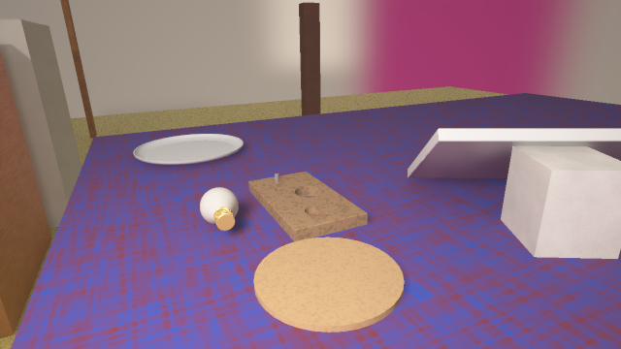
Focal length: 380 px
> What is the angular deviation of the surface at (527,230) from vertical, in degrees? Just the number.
0
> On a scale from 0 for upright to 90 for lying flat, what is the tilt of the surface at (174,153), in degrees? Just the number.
90
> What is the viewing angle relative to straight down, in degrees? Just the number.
70
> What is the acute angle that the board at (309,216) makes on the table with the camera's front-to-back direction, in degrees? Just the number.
25
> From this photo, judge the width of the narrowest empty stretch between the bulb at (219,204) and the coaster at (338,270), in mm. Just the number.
40
